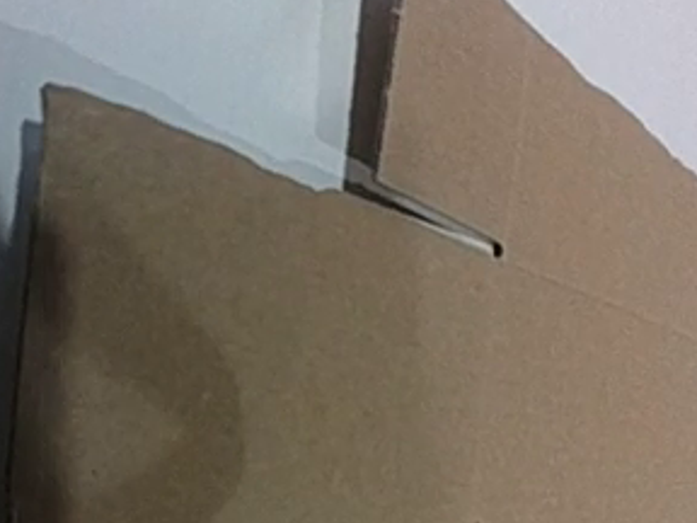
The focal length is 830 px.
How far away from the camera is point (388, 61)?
0.527ft

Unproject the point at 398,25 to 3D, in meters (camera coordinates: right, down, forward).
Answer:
(0.011, -0.047, 0.162)

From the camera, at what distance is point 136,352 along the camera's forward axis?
0.355 feet

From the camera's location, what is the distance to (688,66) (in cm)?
33.7

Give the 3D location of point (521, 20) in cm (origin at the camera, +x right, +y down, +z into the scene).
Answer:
(4.5, -6.1, 20.2)

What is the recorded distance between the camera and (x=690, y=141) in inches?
12.97

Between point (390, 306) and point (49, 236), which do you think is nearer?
point (49, 236)

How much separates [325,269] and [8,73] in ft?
0.20

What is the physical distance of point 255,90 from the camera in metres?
0.14

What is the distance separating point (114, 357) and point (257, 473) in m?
0.03

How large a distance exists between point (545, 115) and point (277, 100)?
91mm

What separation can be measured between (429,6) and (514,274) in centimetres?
6.4

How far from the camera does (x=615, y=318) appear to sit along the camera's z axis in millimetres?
238

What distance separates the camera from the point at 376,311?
0.492 feet

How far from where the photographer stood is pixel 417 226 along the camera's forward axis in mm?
162

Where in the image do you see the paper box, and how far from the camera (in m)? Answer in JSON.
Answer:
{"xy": [431, 492], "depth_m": 0.162}

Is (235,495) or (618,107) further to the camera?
(618,107)
